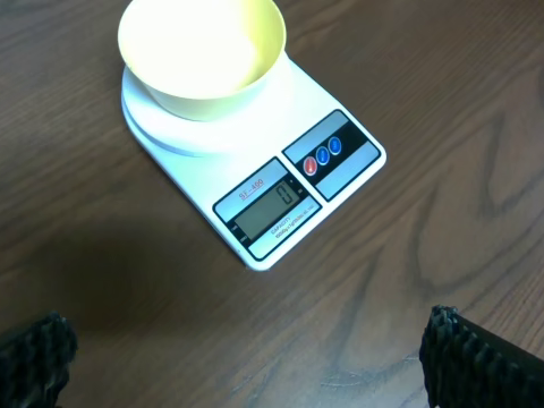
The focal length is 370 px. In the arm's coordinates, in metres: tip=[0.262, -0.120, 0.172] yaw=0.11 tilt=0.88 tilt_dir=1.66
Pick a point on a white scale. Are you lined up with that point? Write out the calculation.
White scale: at (266, 166)
Where the gripper would land, going straight down: (243, 357)
Offset right in the picture ≈ 0.016 m
Offset up in the picture ≈ 0.139 m
Picture right, in the arm's axes = (cos(yaw), sin(yaw)) = (cos(0.11), sin(0.11)) = (0.994, 0.110)
Picture up, in the arm's axes = (-sin(yaw), cos(yaw)) = (-0.110, 0.994)
Move = offset right * picture right + offset up * picture up = 0.016 * (0.994, 0.110) + 0.139 * (-0.110, 0.994) = (0.001, 0.140) m
Goal = tip + move = (0.262, -0.120) + (0.001, 0.140) = (0.263, 0.020) m
Distance to move = sqrt(0.001^2 + 0.140^2) = 0.140 m
Lined up (within 0.02 m)? 0.140 >= 0.02, so no
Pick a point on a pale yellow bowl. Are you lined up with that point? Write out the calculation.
Pale yellow bowl: at (201, 45)
Where the gripper would land, going straight down: (243, 357)
Offset right in the picture ≈ -0.038 m
Offset up in the picture ≈ 0.233 m
Picture right, in the arm's axes = (cos(yaw), sin(yaw)) = (cos(0.11), sin(0.11)) = (0.994, 0.110)
Picture up, in the arm's axes = (-sin(yaw), cos(yaw)) = (-0.110, 0.994)
Move = offset right * picture right + offset up * picture up = -0.038 * (0.994, 0.110) + 0.233 * (-0.110, 0.994) = (-0.063, 0.227) m
Goal = tip + move = (0.262, -0.120) + (-0.063, 0.227) = (0.199, 0.107) m
Distance to move = sqrt((-0.063)^2 + 0.227^2) = 0.236 m
Lined up (within 0.02 m)? 0.236 >= 0.02, so no
